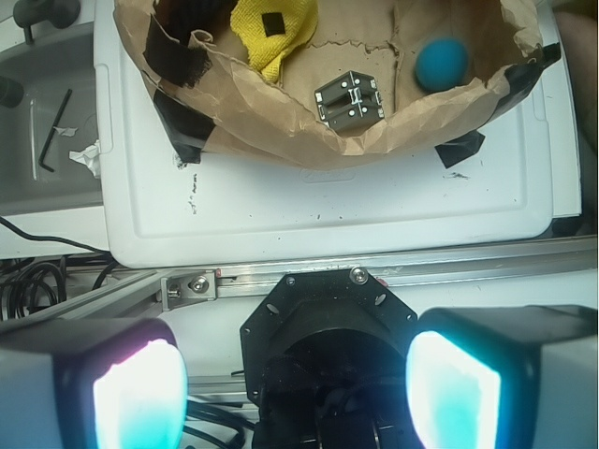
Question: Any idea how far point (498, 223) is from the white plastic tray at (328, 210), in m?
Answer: Roughly 0.160 m

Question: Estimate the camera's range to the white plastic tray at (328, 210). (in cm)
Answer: Roughly 28.5 cm

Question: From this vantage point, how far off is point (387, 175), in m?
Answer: Roughly 0.286 m

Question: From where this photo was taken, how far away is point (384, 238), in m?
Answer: Roughly 0.282 m

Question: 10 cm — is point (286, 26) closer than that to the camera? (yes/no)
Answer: No

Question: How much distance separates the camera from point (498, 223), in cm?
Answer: Roughly 28.0 cm

